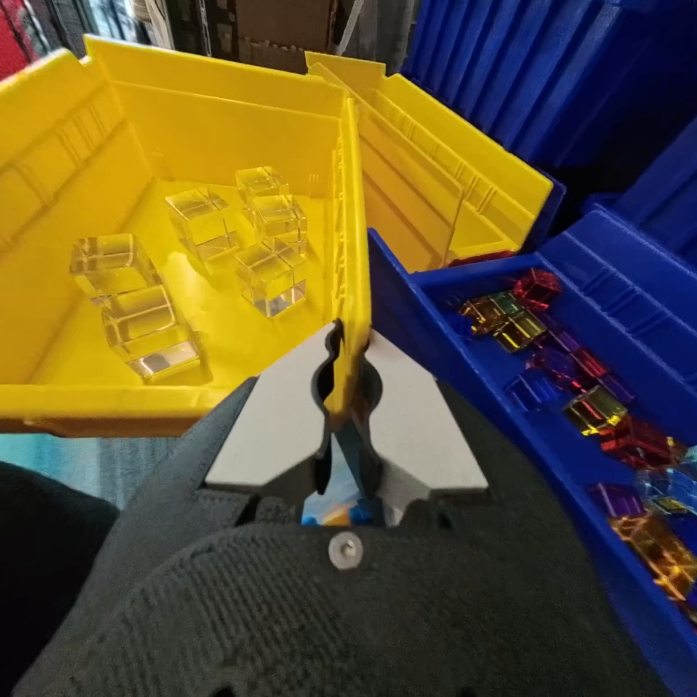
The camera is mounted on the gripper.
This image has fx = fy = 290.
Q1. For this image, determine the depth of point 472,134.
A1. I'd say 280 millimetres.

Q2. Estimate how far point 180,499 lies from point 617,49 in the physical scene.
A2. They're about 343 millimetres apart.

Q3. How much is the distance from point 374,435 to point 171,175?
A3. roughly 349 millimetres

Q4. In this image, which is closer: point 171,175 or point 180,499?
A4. Should be point 180,499.

